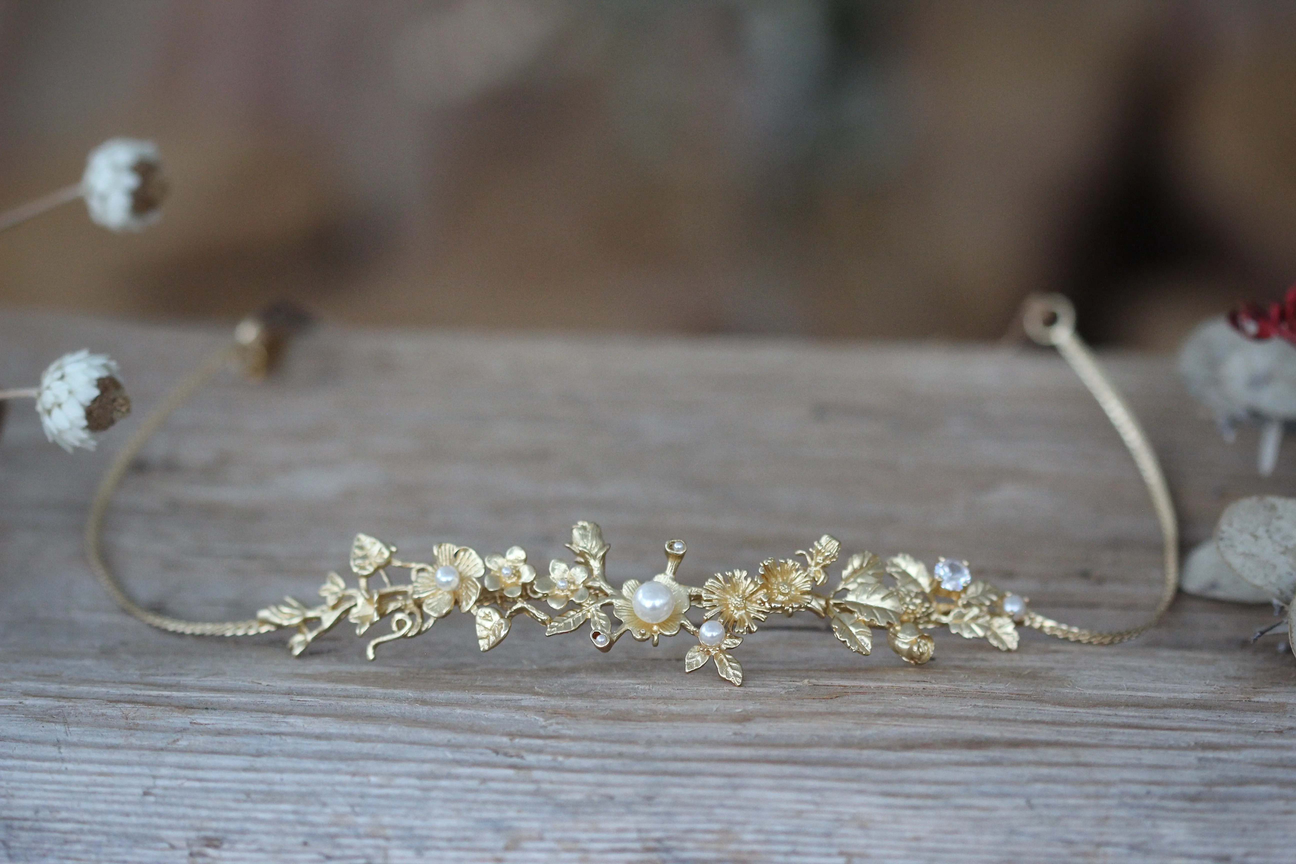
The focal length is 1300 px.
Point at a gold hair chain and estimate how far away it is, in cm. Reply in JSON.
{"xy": [653, 599], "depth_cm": 19.4}
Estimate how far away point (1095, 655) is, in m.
0.202
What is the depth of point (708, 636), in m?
0.194
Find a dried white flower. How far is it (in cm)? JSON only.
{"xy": [79, 399], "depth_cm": 19.3}
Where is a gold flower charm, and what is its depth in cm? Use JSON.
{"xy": [651, 606], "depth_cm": 19.4}
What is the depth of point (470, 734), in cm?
18.5
